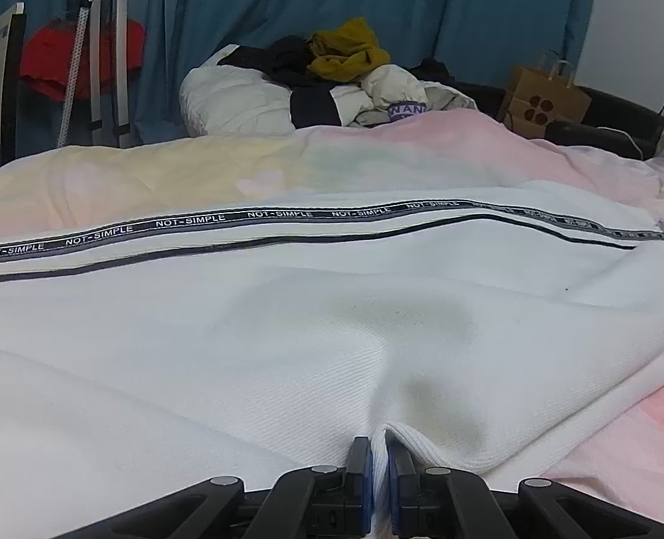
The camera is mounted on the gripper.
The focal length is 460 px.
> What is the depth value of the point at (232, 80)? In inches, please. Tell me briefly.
Roughly 45.3 inches.
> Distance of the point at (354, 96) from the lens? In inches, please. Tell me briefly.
About 44.3 inches from the camera.
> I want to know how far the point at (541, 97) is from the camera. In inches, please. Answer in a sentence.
It's 61.4 inches away.
